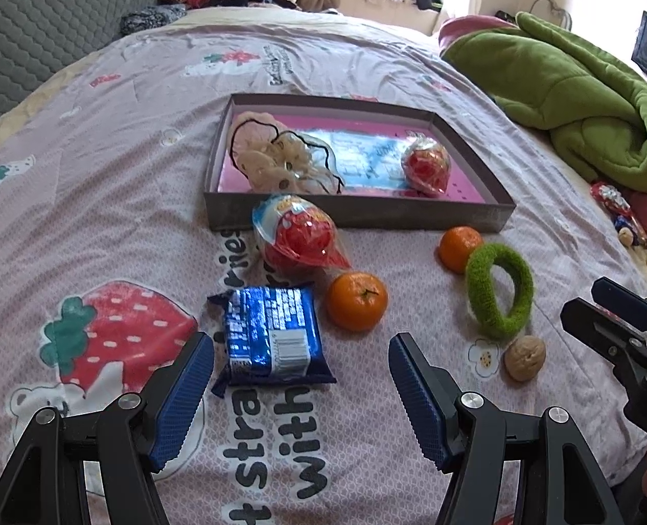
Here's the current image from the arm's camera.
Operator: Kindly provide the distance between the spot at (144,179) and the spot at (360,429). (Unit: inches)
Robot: 11.0
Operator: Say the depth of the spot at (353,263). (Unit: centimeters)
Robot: 23.7
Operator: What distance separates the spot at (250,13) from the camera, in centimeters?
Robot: 107.1
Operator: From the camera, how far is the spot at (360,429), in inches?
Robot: 6.4
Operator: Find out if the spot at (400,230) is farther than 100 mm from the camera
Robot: Yes.
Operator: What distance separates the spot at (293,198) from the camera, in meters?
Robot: 0.209
